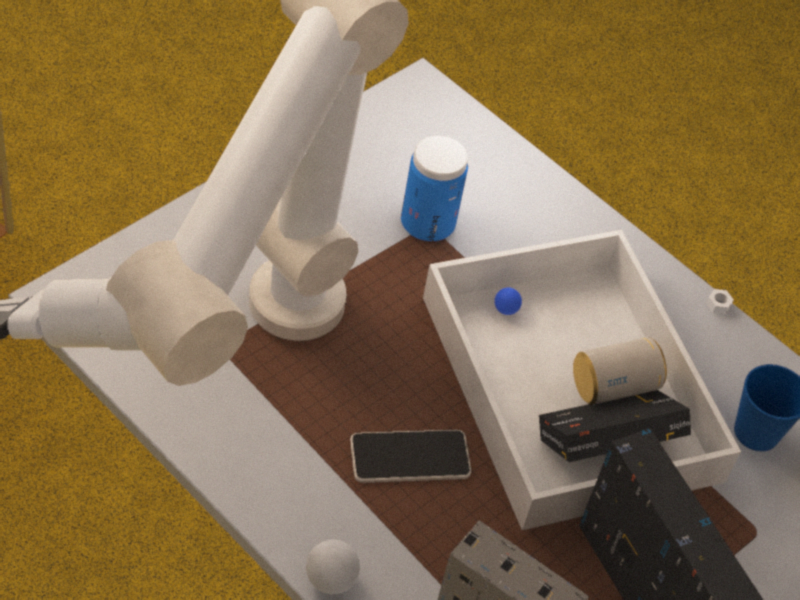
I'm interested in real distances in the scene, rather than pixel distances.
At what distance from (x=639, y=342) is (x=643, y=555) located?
34.6cm

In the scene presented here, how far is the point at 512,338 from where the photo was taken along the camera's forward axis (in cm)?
224.9

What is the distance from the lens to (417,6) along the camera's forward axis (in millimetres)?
4124

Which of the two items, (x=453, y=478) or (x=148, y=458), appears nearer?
(x=453, y=478)

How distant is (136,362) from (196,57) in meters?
1.89

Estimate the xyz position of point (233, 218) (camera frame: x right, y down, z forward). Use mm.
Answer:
(-175, -86, 1659)

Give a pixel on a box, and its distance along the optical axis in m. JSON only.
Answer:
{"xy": [612, 423], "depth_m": 2.074}

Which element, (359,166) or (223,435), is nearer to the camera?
(223,435)

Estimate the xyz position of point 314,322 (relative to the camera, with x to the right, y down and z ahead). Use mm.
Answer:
(-119, 31, 2185)

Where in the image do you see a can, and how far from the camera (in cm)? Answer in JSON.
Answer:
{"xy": [619, 370], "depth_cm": 212.2}

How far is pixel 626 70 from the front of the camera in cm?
406.1

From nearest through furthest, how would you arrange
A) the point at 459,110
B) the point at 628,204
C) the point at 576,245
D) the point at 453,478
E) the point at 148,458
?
the point at 453,478, the point at 576,245, the point at 459,110, the point at 148,458, the point at 628,204

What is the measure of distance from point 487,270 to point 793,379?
453mm

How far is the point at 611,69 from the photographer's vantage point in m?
4.06

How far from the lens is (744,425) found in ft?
7.05

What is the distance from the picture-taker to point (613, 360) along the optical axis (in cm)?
212.5

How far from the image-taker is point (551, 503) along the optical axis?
202.0 centimetres

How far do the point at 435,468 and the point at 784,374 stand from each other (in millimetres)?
499

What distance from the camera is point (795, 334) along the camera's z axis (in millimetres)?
3561
